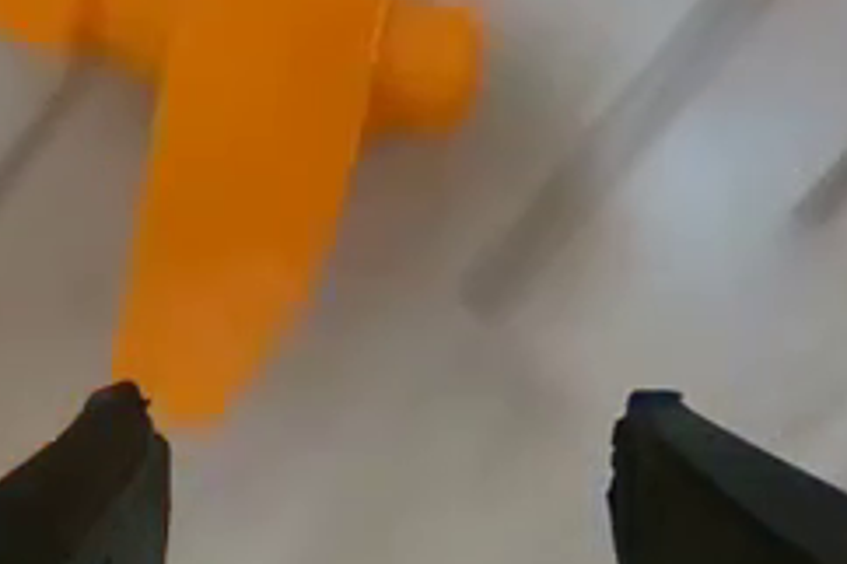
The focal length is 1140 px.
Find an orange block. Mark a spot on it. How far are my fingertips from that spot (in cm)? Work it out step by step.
Where the fingertips would meet: at (395, 440), depth: about 11.0 cm
Orange block: at (285, 5), depth: about 20.5 cm
Ahead = object depth - fingertip depth = 20.5 - 11.0 = 9.5 cm
Right of the fingertips: about -1.1 cm
Down from the fingertips: about -6.2 cm
Total distance = sqrt(ahead^2 + right^2 + down^2) = sqrt(9.5^2 + (-1.1)^2 + (-6.2)^2) = 11.4 cm
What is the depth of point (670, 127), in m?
0.236
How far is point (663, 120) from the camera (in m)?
0.236
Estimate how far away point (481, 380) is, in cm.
24.8
